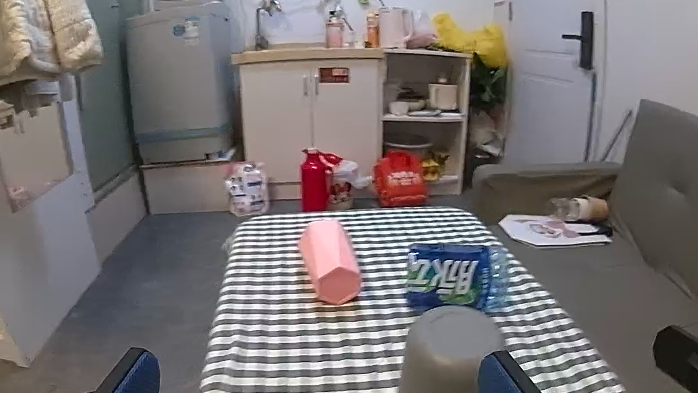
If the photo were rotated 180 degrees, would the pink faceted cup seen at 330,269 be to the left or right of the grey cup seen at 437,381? right
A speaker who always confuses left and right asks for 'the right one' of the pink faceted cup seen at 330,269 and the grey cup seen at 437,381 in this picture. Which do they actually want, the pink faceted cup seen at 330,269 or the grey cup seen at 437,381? the pink faceted cup
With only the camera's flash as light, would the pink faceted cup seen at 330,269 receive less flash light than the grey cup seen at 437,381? yes
